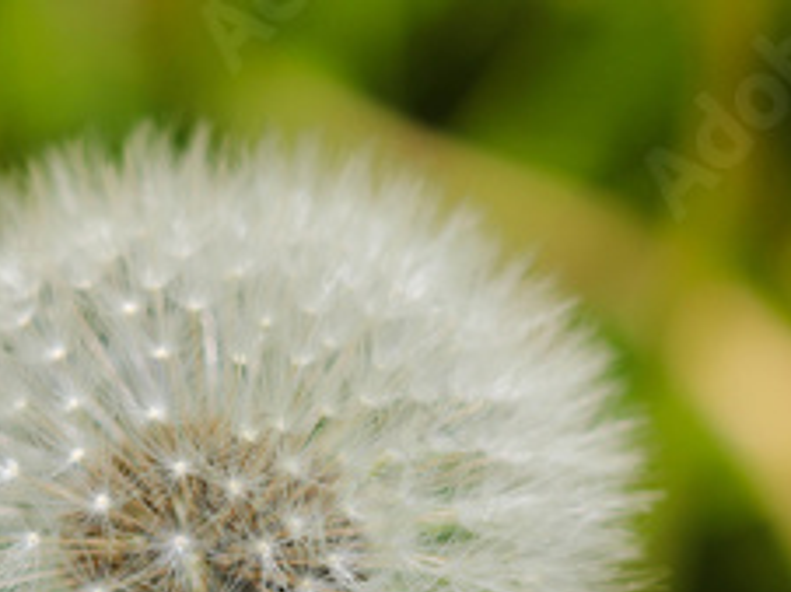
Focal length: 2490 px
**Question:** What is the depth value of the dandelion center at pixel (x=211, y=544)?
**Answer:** 5 in.

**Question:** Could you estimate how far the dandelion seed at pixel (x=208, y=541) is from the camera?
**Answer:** It's 5 in away.

